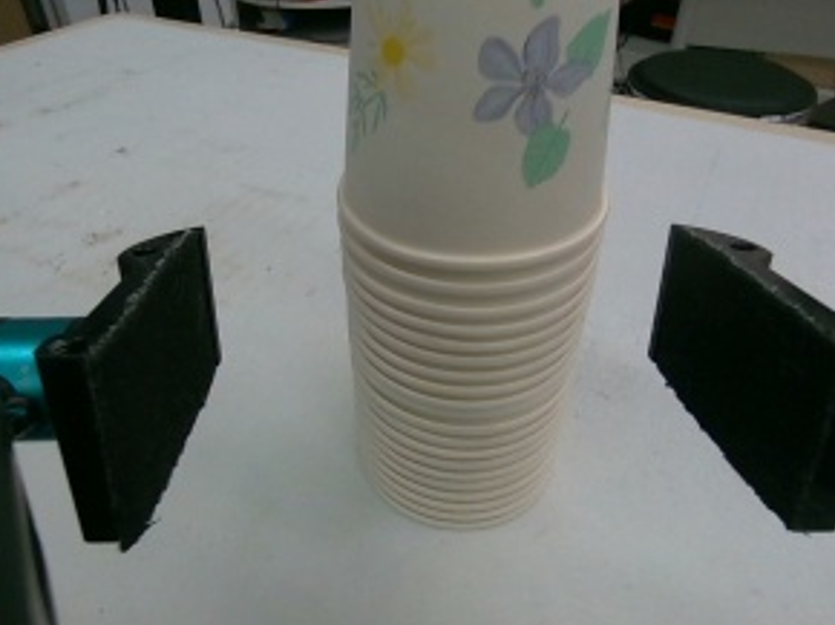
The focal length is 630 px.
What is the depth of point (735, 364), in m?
0.092
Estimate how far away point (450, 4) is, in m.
0.116
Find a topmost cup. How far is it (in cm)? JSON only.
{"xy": [482, 30], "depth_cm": 11.7}
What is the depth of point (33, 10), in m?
1.886
